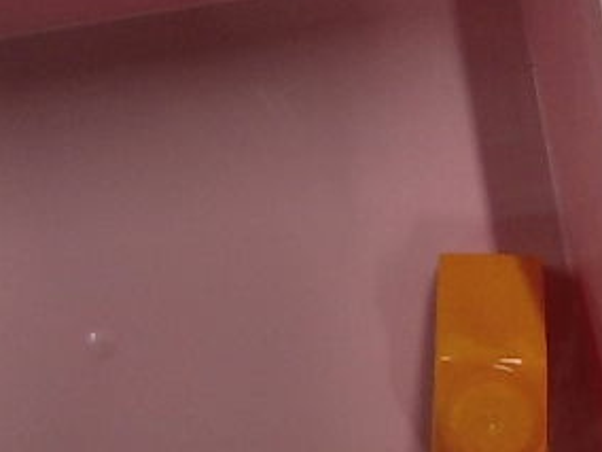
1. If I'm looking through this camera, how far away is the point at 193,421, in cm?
31.8 cm
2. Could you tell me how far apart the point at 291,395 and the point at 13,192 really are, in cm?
11.6 cm
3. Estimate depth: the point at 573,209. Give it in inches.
11.8 in
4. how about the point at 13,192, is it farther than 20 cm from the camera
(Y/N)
Y
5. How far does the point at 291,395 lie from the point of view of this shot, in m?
0.314 m
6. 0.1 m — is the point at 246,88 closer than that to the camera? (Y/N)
N
